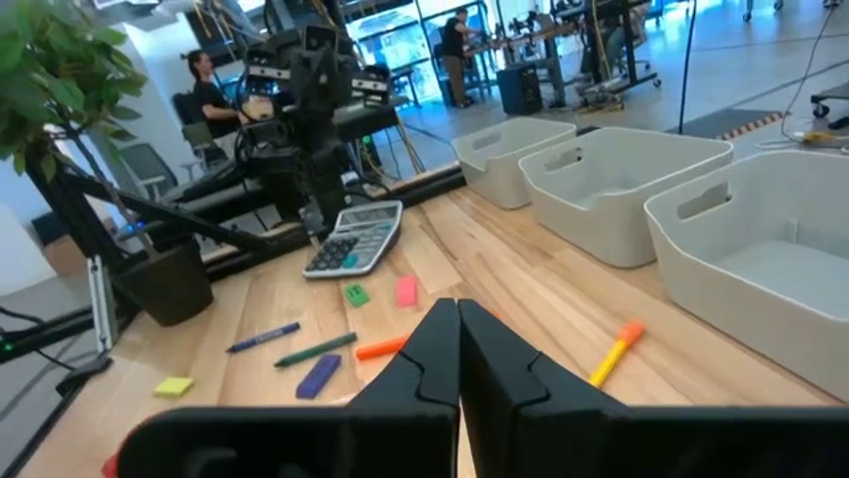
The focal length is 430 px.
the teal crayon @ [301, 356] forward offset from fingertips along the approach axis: 26.8 centimetres.
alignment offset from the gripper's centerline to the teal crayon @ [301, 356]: Left: 13.2 centimetres and down: 20.4 centimetres.
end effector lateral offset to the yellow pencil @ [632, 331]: Right: 14.9 centimetres.
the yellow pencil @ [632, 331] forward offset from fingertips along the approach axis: 18.4 centimetres.
